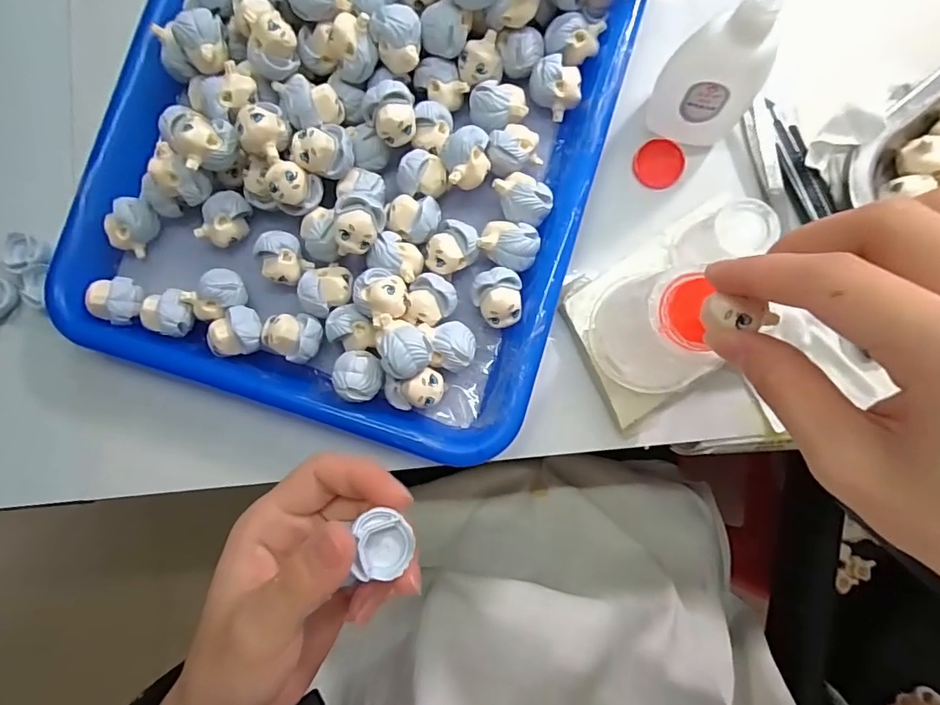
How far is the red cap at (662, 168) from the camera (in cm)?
27.1
